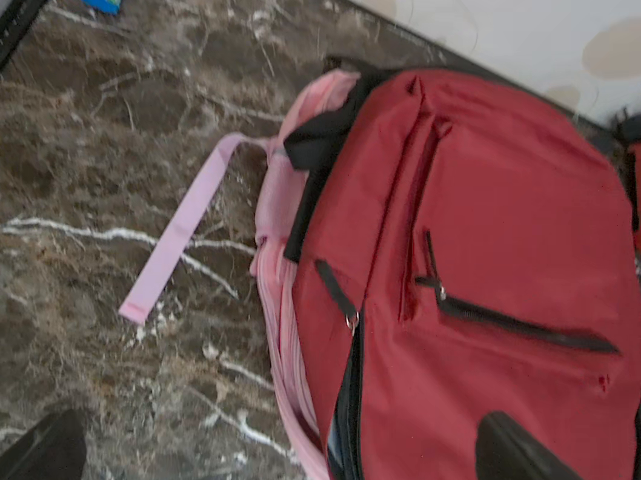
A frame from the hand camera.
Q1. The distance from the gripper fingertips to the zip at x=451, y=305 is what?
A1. 29.0 centimetres, roughly.

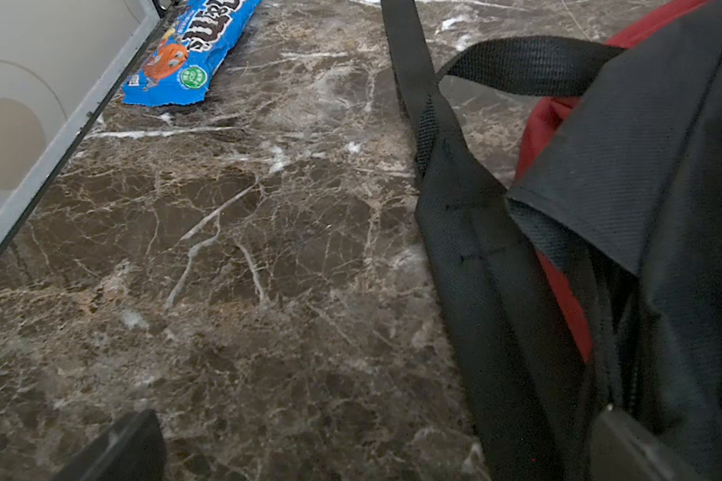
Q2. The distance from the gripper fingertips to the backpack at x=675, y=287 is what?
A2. 9.4 centimetres, roughly.

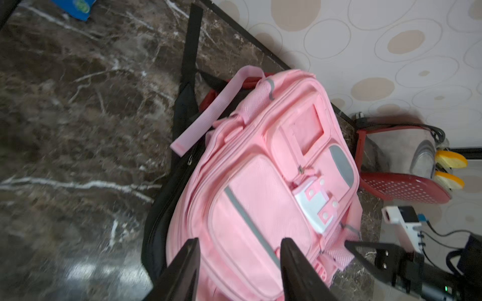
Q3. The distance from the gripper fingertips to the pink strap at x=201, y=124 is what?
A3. 22.3 centimetres, roughly.

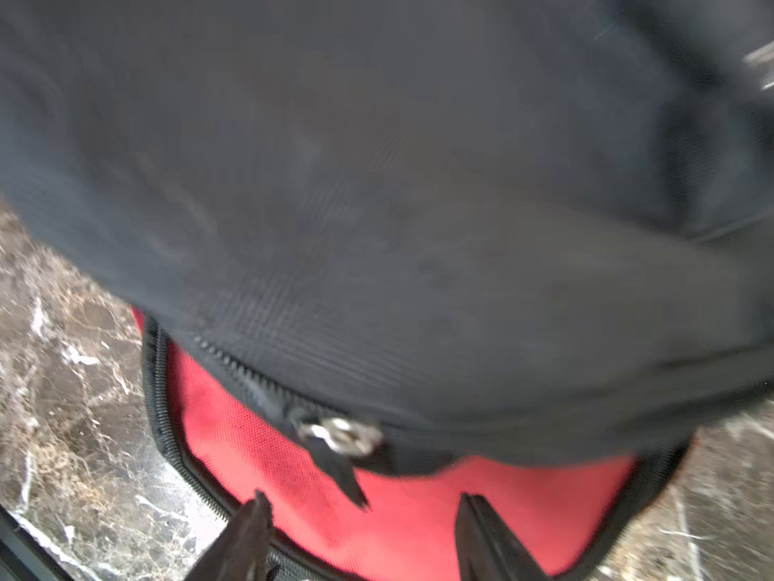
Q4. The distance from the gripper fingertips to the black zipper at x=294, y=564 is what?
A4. 9.1 centimetres, roughly.

